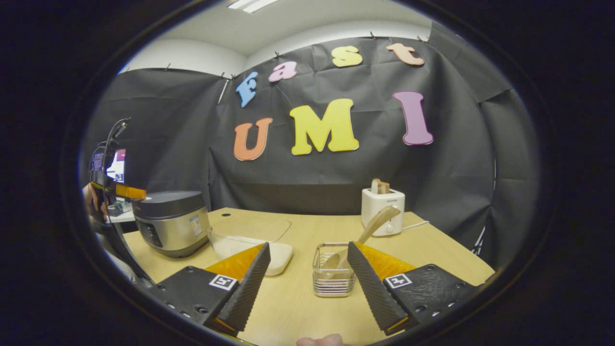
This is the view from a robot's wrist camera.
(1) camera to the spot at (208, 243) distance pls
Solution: Its depth is about 0.431 m.
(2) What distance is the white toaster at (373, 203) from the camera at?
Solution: Depth: 0.485 m.
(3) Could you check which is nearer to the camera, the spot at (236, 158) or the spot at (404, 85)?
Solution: The spot at (404, 85), I think.
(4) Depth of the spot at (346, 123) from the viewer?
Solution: Roughly 0.691 m.
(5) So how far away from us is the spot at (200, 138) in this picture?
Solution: It's 1.056 m away.
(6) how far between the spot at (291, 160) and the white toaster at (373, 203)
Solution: 0.524 m
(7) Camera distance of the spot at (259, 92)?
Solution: Close to 0.952 m.
